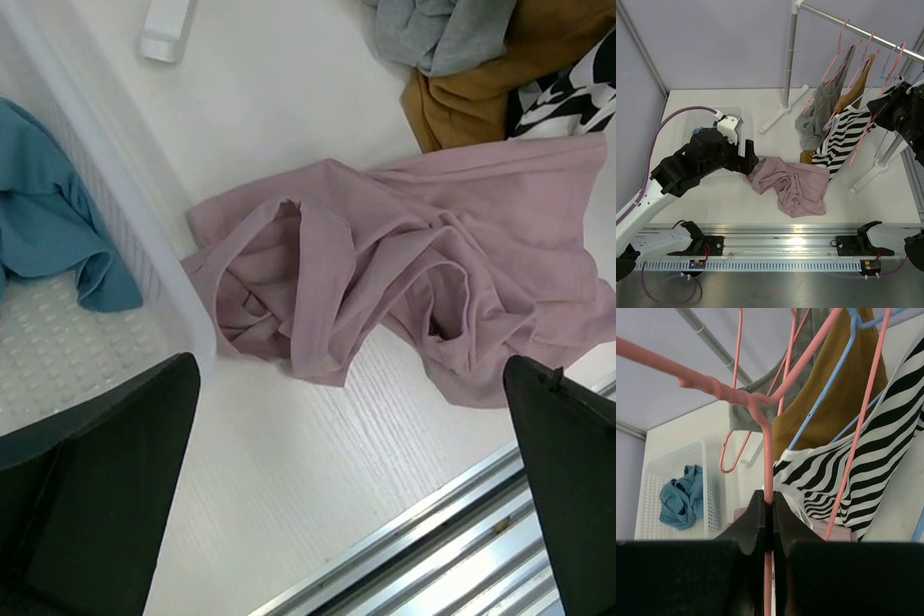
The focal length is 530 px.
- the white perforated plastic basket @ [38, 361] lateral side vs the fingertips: Left.
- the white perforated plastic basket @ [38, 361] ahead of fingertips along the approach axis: 5.0 inches.
